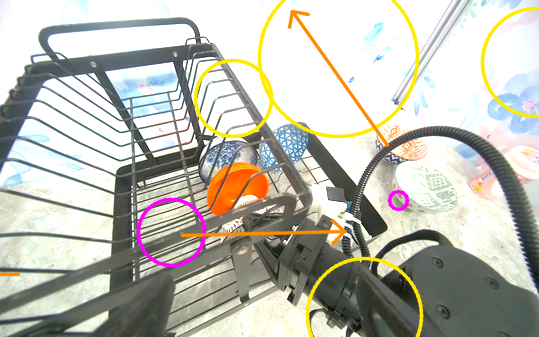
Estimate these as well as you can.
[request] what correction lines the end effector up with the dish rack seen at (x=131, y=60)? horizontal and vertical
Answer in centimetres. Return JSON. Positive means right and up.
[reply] {"right_cm": -16.8, "up_cm": 10.1}
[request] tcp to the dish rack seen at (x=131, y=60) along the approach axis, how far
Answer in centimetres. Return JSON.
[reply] {"estimate_cm": 21.7}
